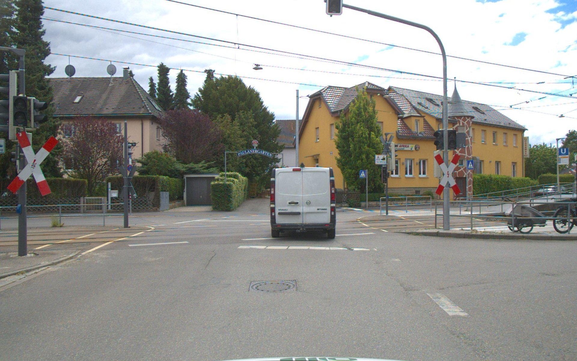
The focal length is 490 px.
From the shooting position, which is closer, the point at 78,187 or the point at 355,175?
the point at 78,187

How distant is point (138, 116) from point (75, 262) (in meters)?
34.8

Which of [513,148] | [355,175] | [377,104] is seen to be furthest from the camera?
[513,148]

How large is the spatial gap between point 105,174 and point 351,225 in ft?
76.1

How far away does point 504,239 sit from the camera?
1370 centimetres

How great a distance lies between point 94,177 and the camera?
118ft

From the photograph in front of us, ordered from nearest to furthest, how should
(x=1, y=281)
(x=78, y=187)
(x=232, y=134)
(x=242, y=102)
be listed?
(x=1, y=281) → (x=78, y=187) → (x=232, y=134) → (x=242, y=102)

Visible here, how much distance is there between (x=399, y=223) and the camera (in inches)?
797

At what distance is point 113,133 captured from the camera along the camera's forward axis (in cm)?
3482

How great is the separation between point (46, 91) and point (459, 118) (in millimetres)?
36136

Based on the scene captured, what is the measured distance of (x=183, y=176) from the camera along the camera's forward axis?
38866 mm

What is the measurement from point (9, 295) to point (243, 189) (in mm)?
34930

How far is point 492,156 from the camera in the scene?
55.7 m

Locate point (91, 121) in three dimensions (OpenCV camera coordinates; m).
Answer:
(-14.45, -3.83, 34.74)

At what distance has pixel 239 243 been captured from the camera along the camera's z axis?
41.2ft

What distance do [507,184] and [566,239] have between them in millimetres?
41551

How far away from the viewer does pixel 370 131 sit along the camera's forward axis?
1634 inches

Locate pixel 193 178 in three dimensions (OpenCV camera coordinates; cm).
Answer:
(-807, 4, 3911)

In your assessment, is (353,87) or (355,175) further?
(353,87)

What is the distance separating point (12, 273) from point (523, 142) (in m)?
62.2

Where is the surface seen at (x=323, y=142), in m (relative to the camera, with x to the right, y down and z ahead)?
(2.82, -3.17, 45.69)

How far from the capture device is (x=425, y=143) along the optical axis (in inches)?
1791

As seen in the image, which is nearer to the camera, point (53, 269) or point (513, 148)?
point (53, 269)
